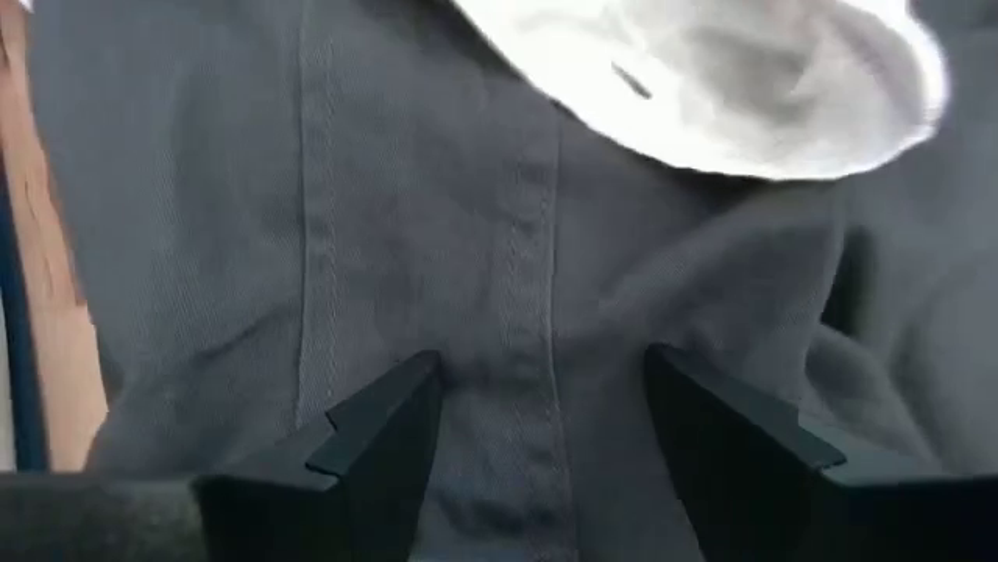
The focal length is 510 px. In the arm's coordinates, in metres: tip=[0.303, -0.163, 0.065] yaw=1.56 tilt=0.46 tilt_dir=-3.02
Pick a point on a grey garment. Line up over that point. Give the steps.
Grey garment: pixel (515, 234)
Where the gripper would land: (549, 373)
Error right in the picture ≈ -0.007 m
Error up in the picture ≈ 0.032 m
Picture right, in the arm's axes = (cos(yaw), sin(yaw)) = (cos(1.56), sin(1.56)) = (0.011, 1.000)
Picture up, in the arm's axes = (-sin(yaw), cos(yaw)) = (-1.000, 0.011)
Move = error right × picture right + error up × picture up = -0.007 × (0.011, 1.000) + 0.032 × (-1.000, 0.011) = (-0.032, -0.007) m
New position = tip + move = (0.303, -0.163) + (-0.032, -0.007) = (0.271, -0.170) m
Distance to move = √((-0.032)² + (-0.007)²) = 0.033 m
Lined up to begin with (within 0.02 m)? 0.033 ≥ 0.02, so no
